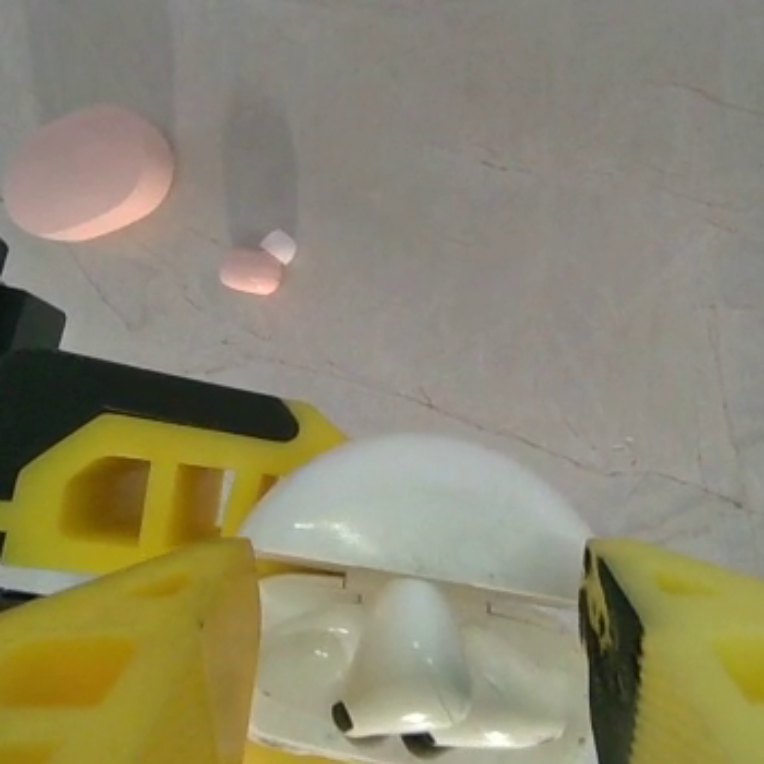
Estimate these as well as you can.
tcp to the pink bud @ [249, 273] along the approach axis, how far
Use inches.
Looks like 7.4 inches.
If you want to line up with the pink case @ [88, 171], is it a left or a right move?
The pink case @ [88, 171]? left.
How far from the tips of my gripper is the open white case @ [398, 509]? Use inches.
roughly 0.4 inches
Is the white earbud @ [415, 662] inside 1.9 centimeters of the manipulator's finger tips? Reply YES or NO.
YES
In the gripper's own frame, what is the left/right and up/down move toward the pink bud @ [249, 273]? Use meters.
It's 0.054 meters to the left and 0.058 meters down.
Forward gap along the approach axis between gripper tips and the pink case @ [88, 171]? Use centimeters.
Around 20.8 centimeters forward.
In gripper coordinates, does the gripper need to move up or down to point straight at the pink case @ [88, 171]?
Move the gripper down.
